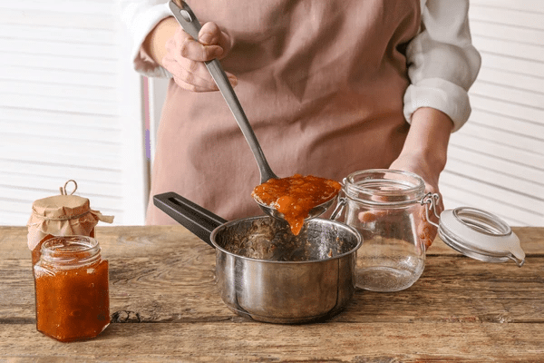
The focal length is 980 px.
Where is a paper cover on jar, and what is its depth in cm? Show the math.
Position in the image: (63, 217)
Edges: (27, 223), (112, 216)
Size in the image = √((112 - 27)² + (223 - 216)²) = 85 px
Real size ≈ 9.4 cm
Depth = focal length · real size / size in the image = 980 · 9.4 / 85 = 108.4 cm
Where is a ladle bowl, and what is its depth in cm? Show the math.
Position in the image: (310, 215)
Edges: (263, 210), (332, 204)
Size in the image = √((332 - 263)² + (210 - 204)²) = 69 px
Real size ≈ 7.9 cm
Depth = focal length · real size / size in the image = 980 · 7.9 / 69 = 112.2 cm
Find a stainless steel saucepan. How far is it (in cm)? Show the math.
Position in the image: (275, 261)
Edges: (153, 200), (353, 292)
Size in the image = √((353 - 153)² + (292 - 200)²) = 220 px
Real size ≈ 22.8 cm
Depth = focal length · real size / size in the image = 980 · 22.8 / 220 = 101.6 cm
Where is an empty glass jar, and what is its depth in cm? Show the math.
Position in the image: (385, 227)
Edges: (379, 170), (393, 290)
Size in the image = √((393 - 379)² + (290 - 170)²) = 121 px
Real size ≈ 14.0 cm
Depth = focal length · real size / size in the image = 980 · 14.0 / 121 = 113.4 cm
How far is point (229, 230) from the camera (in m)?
1.112
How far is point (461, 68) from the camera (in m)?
1.352
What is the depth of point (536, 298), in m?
1.088
